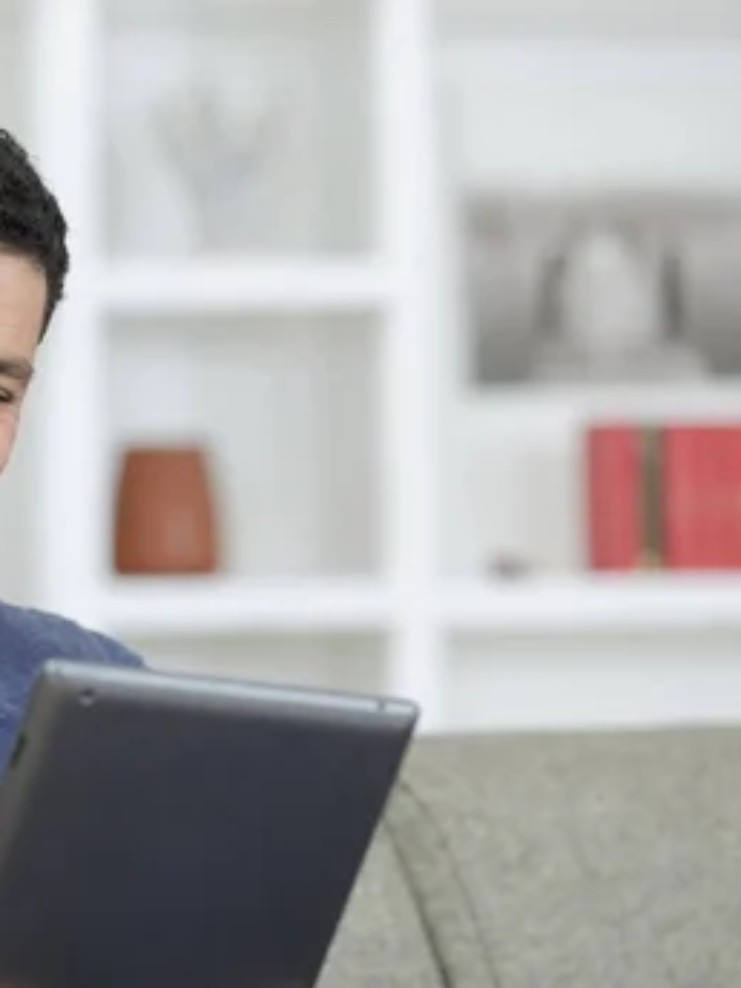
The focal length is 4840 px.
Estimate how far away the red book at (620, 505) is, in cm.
689.0
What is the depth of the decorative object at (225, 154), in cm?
683.4
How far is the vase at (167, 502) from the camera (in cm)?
665.4
